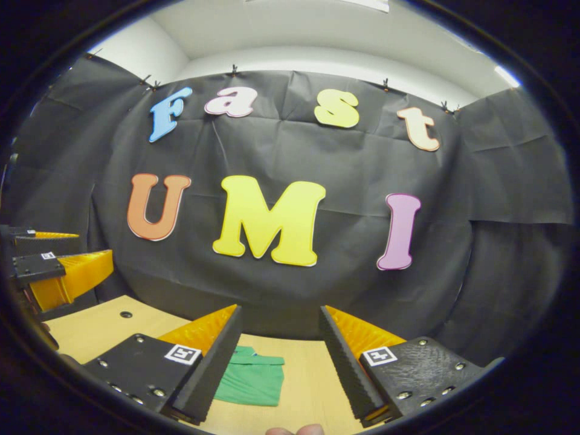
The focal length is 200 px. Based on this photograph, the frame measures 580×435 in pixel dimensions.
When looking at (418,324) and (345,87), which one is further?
(345,87)

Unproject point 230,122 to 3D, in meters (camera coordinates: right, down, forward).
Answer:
(-0.240, -0.444, 0.684)

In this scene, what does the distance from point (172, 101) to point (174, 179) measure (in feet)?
1.890

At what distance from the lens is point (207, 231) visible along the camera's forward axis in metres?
0.625

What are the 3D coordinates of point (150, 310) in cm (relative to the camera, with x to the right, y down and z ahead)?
(-57.7, 43.4, 55.6)

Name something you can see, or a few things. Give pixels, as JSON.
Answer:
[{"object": "shirt", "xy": [251, 380]}]

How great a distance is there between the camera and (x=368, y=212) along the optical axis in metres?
0.630

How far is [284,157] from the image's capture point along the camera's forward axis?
2.204ft

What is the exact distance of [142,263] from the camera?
591 millimetres

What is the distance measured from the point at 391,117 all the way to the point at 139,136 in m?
1.242

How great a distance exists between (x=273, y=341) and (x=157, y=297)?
499 mm

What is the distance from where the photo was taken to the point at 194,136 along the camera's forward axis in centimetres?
66.7

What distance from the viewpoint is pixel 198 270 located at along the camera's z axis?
0.600m

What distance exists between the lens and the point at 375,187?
2.137 ft

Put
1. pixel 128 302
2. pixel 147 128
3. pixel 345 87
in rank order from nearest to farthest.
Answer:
pixel 128 302 < pixel 147 128 < pixel 345 87

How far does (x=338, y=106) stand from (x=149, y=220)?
0.989 meters

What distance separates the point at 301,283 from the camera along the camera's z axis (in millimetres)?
598

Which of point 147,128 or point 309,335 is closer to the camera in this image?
point 309,335
